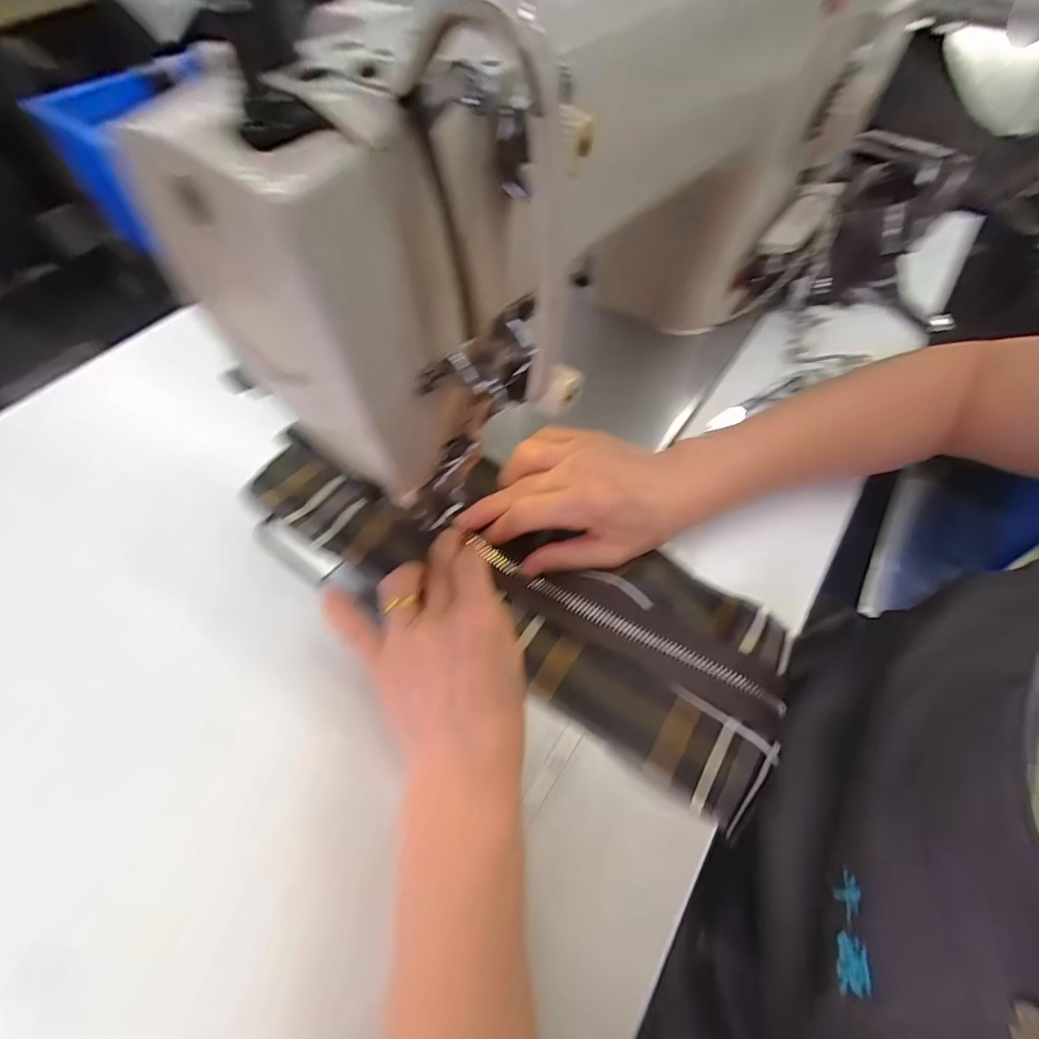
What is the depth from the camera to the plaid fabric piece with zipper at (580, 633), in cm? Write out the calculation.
Edge pixels: (290, 428), (778, 756)
True size across the view ≈ 34.2 cm
Size in the image = √((778 - 290)² + (756 - 428)²) = 588 px
Focal length ≈ 490 px
Depth = focal length · true size / size in the image = 490 · 34.2 / 588 = 28.5 cm
